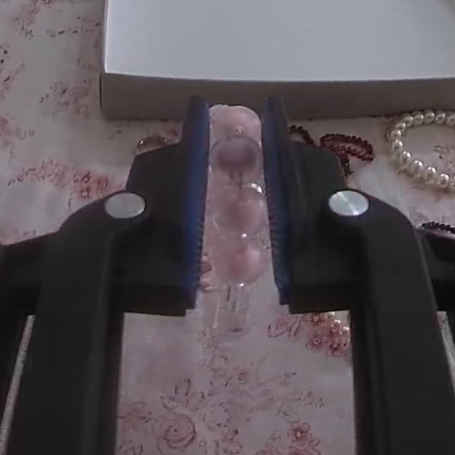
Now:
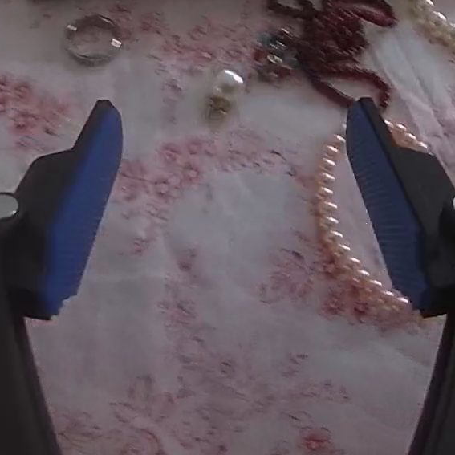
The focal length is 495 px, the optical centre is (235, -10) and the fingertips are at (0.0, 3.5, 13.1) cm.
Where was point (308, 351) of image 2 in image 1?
[297, 370]
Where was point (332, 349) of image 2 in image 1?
[314, 371]
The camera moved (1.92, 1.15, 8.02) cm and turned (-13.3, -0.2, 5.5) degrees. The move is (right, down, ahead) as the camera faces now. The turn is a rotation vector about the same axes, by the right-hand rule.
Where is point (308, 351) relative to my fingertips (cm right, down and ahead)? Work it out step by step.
Match in image 1: (297, 370)
Lens distortion: too large to triangulate
Depth by eye ≈ 11.3 cm
Right of the camera ≈ 2.1 cm
Down from the camera ≈ 10.4 cm
From the fingertips = (right, down, depth) - fingertips = (2.1, 10.4, 11.3) - (0.0, 3.5, 13.1) = (2.1, 6.9, -1.8) cm
Between the fingers? no
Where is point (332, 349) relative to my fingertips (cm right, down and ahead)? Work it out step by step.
Match in image 1: (314, 371)
Lens distortion: too large to triangulate
Depth by eye ≈ 11.3 cm
Right of the camera ≈ 2.8 cm
Down from the camera ≈ 10.4 cm
From the fingertips = (right, down, depth) - fingertips = (2.8, 10.4, 11.3) - (0.0, 3.5, 13.1) = (2.8, 6.9, -1.8) cm
Between the fingers? no
